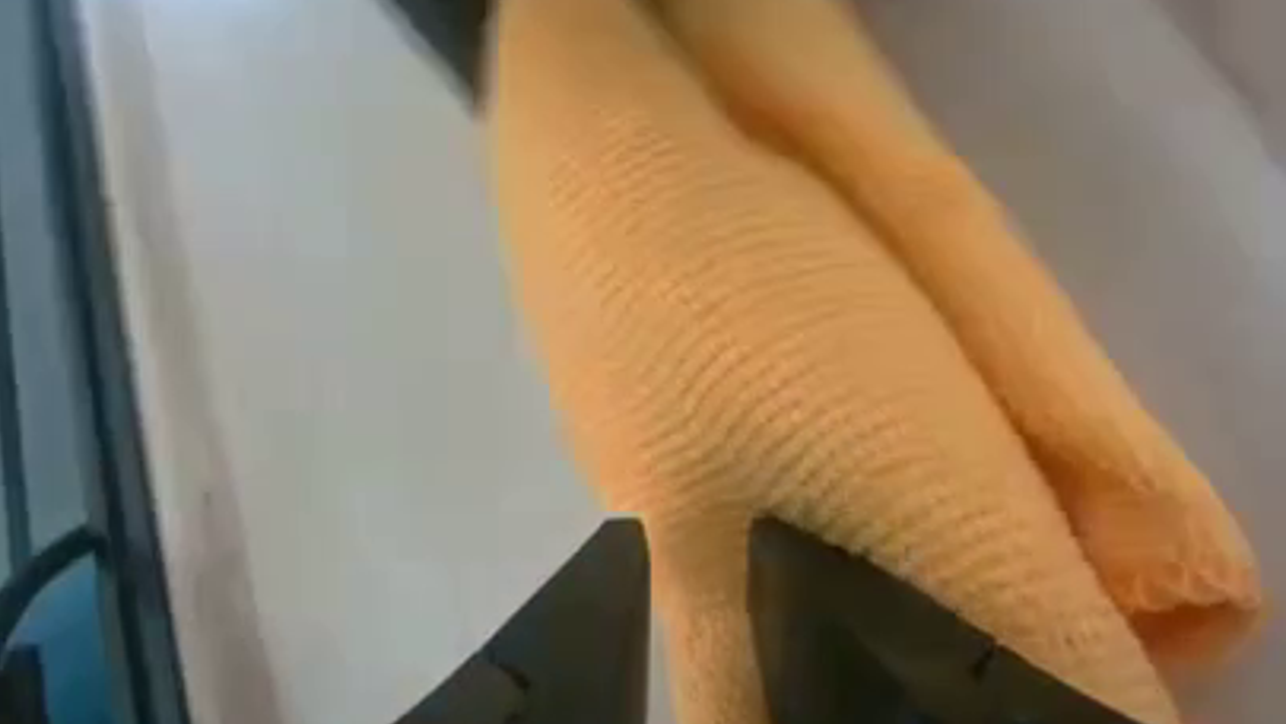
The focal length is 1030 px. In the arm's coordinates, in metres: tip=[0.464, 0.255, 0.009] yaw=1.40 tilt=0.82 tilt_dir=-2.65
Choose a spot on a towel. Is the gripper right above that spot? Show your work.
Towel: at (830, 369)
Where the gripper would land: (705, 552)
Error right in the image ≈ 0.015 m
Error up in the image ≈ 0.017 m
Image right, in the arm's axes = (cos(yaw), sin(yaw)) = (cos(1.40), sin(1.40)) = (0.170, 0.985)
Image up, in the arm's axes = (-sin(yaw), cos(yaw)) = (-0.985, 0.170)
Move = error right × image right + error up × image up = 0.015 × (0.170, 0.985) + 0.017 × (-0.985, 0.170) = (-0.014, 0.018) m
New position = tip + move = (0.464, 0.255) + (-0.014, 0.018) = (0.450, 0.273) m
Distance to move = √((-0.014)² + 0.018²) = 0.023 m
Lined up (within 0.02 m)? 0.023 ≥ 0.02, so no
